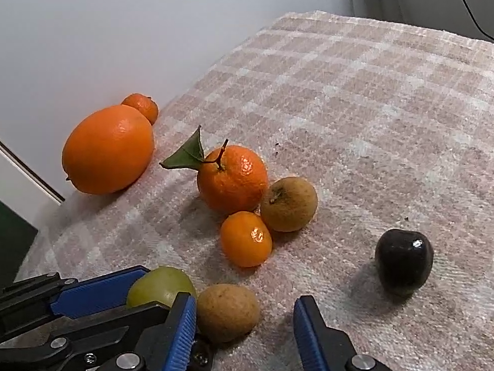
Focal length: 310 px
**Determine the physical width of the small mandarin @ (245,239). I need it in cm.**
~2.3 centimetres

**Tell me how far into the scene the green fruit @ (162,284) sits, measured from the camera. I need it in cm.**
~13.6 centimetres

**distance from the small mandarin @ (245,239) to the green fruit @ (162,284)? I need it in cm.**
~4.3 centimetres

